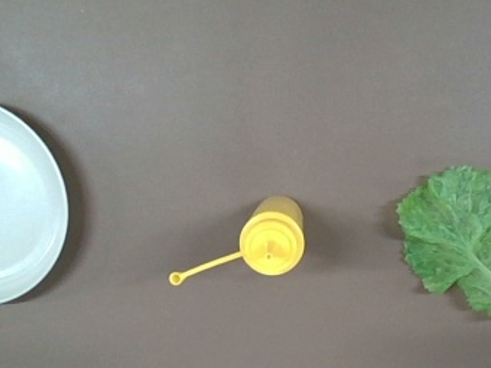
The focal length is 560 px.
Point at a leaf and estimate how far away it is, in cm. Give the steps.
Location: (458, 217)
Edge pixels: (442, 172), (483, 310)
Apparent size = √((483 − 442)² + (310 − 172)²) = 144 px
Real size ≈ 13.9 cm
Depth = focal length × real size / apparent size = 560 × 13.9 / 144 = 54.1 cm
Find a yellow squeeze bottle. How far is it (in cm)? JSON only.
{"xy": [273, 232], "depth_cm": 40.2}
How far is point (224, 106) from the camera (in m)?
0.531
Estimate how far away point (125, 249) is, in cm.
55.9
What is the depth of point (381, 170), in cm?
54.3
